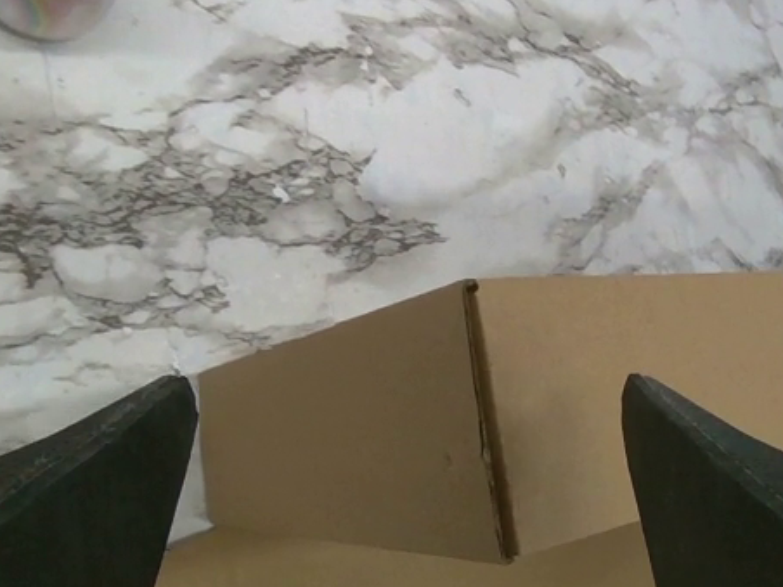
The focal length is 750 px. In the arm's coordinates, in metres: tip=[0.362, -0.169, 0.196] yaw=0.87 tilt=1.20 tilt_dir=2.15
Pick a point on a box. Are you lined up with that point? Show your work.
Box: pixel (406, 477)
Going straight down, the gripper lands at: (143, 431)
Offset right in the picture: about 0.022 m
Offset up in the picture: about -0.017 m
Picture right, in the arm's axes = (cos(yaw), sin(yaw)) = (cos(0.87), sin(0.87)) = (0.645, 0.764)
Picture up, in the arm's axes = (-sin(yaw), cos(yaw)) = (-0.764, 0.645)
Move = offset right * picture right + offset up * picture up = 0.022 * (0.645, 0.764) + (-0.017) * (-0.764, 0.645) = (0.027, 0.006) m
Target = tip + move = (0.362, -0.169) + (0.027, 0.006) = (0.389, -0.163) m
Length of the move = sqrt(0.027^2 + 0.006^2) = 0.028 m
Lined up (within 0.02 m)? 0.028 >= 0.02, so no
